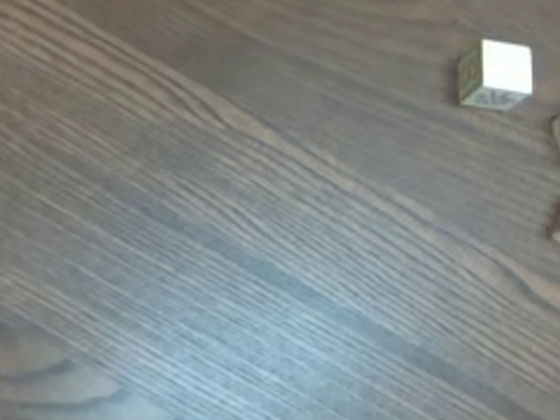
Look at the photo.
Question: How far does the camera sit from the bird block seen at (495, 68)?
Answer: That's 422 mm.

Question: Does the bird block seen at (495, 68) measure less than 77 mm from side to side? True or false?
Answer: True.

